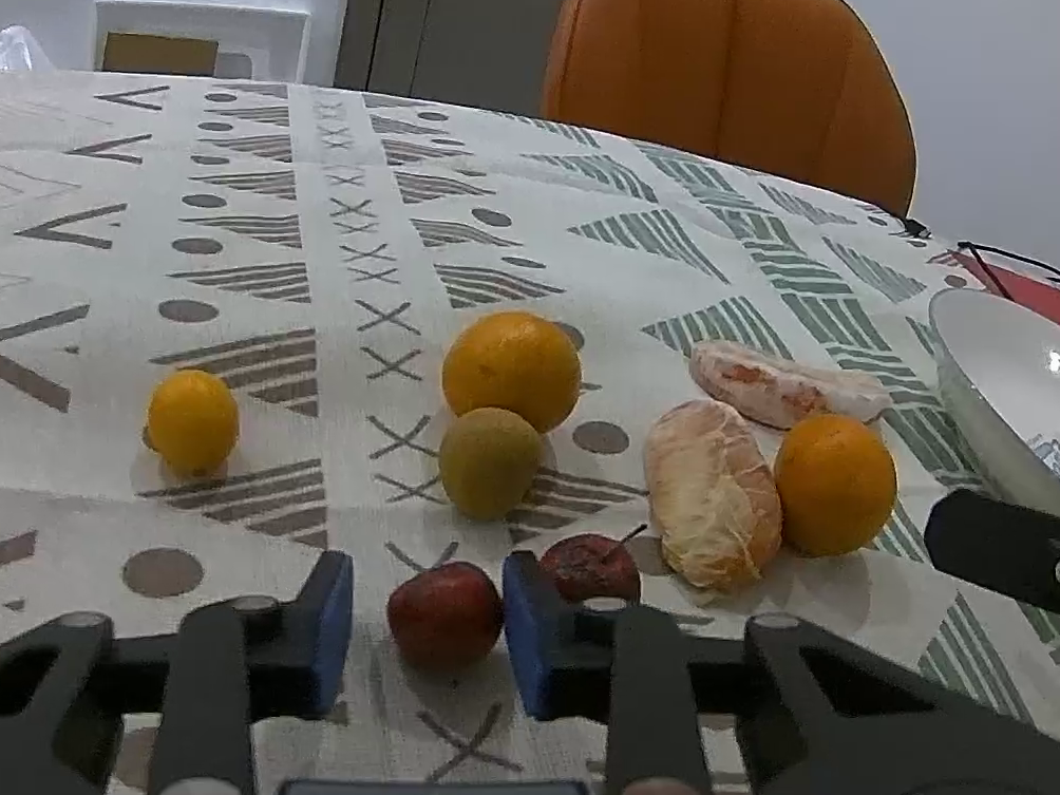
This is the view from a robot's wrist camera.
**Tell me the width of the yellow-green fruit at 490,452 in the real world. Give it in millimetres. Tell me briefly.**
roughly 25 mm

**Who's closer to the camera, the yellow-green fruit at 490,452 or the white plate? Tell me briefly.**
The yellow-green fruit, by the look of it.

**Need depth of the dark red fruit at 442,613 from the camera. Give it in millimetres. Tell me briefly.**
About 150 mm from the camera.

